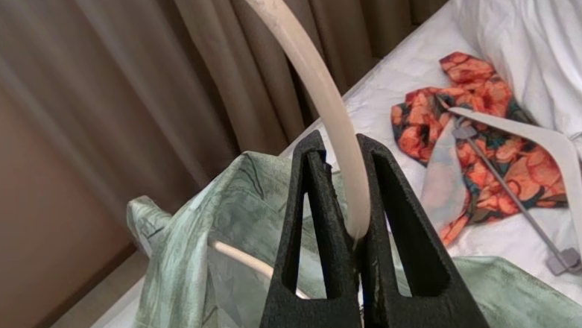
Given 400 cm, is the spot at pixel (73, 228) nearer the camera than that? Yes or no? Yes
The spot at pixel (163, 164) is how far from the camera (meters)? 1.81 m
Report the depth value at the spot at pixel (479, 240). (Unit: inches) 33 in
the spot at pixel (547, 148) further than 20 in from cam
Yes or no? Yes
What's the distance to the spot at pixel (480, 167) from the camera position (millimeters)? 893 mm
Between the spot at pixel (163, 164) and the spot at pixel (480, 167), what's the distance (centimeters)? 124 cm
